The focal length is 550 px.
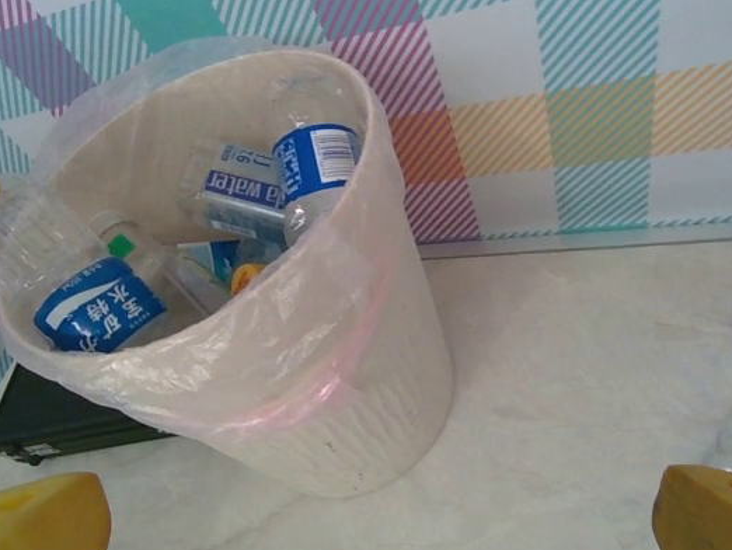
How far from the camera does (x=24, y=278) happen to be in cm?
35.6

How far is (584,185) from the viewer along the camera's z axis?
1.821 feet

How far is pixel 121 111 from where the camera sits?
0.428 meters

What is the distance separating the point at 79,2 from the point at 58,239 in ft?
0.817

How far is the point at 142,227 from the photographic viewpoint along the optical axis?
0.463 metres

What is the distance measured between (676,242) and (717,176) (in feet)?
0.230

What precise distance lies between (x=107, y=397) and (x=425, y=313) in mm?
227

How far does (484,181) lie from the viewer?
0.577 meters

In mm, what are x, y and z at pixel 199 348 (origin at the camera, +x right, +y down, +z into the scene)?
(-78, 35, 257)

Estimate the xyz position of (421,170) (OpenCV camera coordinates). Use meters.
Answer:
(0.058, -0.109, 0.582)

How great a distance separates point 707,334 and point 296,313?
0.395 m

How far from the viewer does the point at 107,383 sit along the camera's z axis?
0.870 ft

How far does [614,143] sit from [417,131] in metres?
0.185

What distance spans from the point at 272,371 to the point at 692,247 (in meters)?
0.452

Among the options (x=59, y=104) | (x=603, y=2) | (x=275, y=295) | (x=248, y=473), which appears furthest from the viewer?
(x=59, y=104)

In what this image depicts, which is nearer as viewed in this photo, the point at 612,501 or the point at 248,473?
the point at 612,501

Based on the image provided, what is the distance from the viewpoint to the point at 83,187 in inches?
16.47

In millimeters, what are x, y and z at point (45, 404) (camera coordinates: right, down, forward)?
(-356, 144, 606)

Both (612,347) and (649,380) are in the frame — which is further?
(612,347)

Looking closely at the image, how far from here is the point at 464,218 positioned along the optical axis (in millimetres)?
622

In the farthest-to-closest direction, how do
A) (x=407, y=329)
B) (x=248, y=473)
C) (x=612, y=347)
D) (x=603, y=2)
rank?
(x=248, y=473), (x=612, y=347), (x=603, y=2), (x=407, y=329)

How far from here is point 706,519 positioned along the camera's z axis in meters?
0.079

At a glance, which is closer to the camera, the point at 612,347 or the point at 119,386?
the point at 119,386
